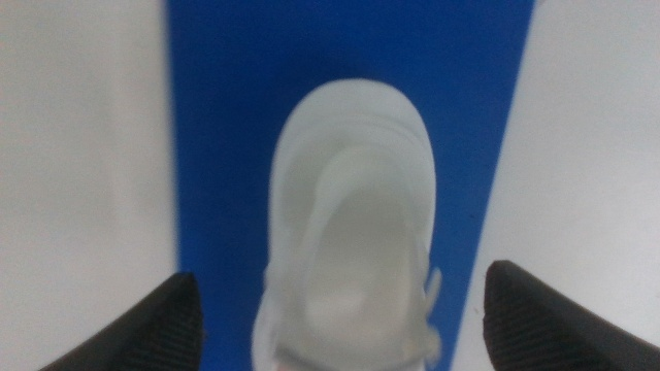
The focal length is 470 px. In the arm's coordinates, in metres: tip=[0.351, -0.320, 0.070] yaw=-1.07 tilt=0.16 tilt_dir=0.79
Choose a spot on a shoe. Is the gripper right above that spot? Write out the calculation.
Shoe: at (351, 237)
Going straight down, the gripper lands at: (350, 256)
Gap right in the image ≈ 0.001 m
Gap up in the image ≈ 0.006 m
Image right, in the arm's axes = (cos(yaw), sin(yaw)) = (cos(-1.07), sin(-1.07)) = (0.480, -0.877)
Image up, in the arm's axes = (-sin(yaw), cos(yaw)) = (0.877, 0.480)
Move = gap right × image right + gap up × image up = 0.001 × (0.480, -0.877) + 0.006 × (0.877, 0.480) = (0.006, 0.002) m
New position = tip + move = (0.351, -0.320) + (0.006, 0.002) = (0.357, -0.318) m
Length of the move = √(0.006² + 0.002²) = 0.006 m
Lined up (within 0.02 m)? 0.006 < 0.02, so yes
